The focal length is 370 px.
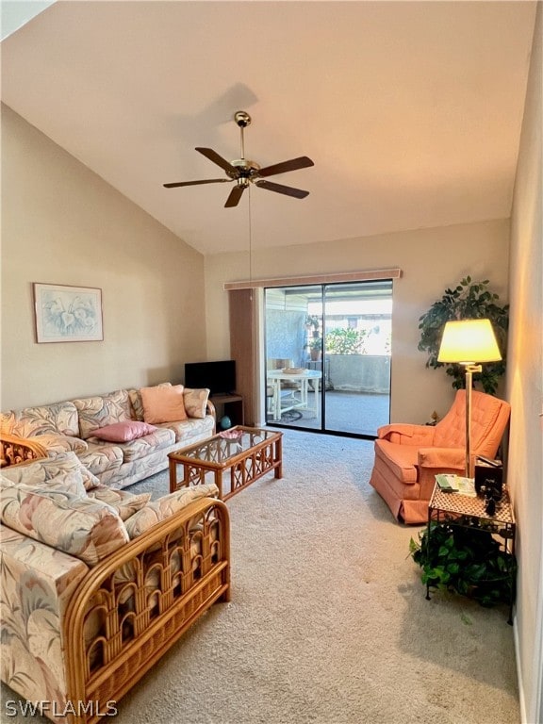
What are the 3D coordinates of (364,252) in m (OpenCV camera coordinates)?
(1.15, -1.36, 4.62)

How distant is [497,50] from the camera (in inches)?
87.6

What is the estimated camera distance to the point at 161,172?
13.1 ft

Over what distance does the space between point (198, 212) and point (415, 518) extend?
409cm

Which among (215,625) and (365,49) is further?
(365,49)

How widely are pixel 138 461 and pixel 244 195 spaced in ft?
10.1

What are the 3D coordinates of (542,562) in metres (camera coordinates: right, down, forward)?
(0.84, 0.62, 1.16)

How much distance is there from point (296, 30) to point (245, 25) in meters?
0.32

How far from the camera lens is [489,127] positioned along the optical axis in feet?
9.14

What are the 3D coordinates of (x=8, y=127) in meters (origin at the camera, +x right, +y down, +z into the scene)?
(-2.40, -2.13, 3.41)

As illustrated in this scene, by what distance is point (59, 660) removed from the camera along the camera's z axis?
125 cm

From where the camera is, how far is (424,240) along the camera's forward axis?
427 cm

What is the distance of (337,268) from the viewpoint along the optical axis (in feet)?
15.7

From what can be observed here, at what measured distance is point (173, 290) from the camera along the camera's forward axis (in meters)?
5.25

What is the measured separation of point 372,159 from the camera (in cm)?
336

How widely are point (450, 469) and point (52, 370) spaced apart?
3.77 metres

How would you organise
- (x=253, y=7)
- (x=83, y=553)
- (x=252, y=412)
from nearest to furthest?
1. (x=83, y=553)
2. (x=253, y=7)
3. (x=252, y=412)

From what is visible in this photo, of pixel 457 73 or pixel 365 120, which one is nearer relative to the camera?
pixel 457 73

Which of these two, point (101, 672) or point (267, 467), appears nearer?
point (101, 672)

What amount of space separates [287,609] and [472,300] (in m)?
3.28

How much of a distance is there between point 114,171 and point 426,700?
194 inches

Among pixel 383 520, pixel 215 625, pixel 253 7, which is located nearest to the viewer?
pixel 215 625

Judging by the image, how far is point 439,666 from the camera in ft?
5.39
